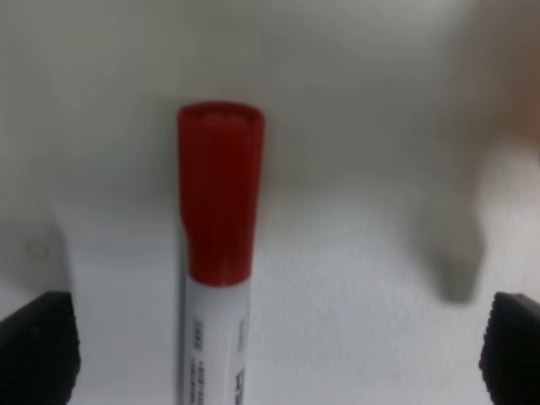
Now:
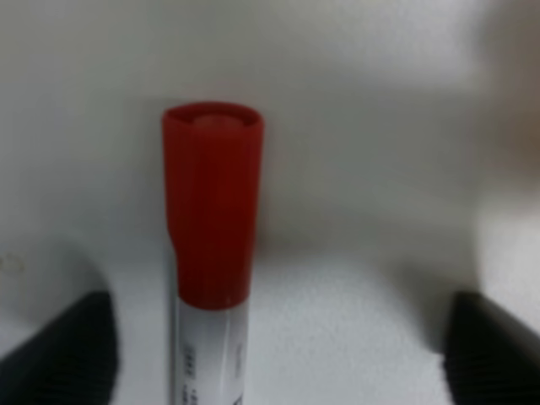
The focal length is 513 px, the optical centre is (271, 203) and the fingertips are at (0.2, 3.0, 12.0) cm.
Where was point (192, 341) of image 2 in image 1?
[201, 315]
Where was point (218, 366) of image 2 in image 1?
[223, 339]
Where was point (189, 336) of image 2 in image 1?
[198, 311]
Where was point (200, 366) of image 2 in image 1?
[207, 339]
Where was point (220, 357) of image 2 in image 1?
[225, 331]
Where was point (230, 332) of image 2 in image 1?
[234, 308]
